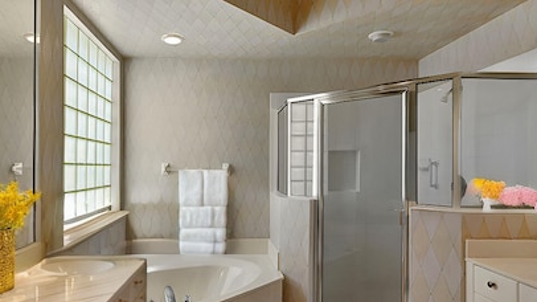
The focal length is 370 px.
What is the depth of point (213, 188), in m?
3.32
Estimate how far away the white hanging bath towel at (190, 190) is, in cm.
332.6
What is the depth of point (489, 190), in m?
2.14
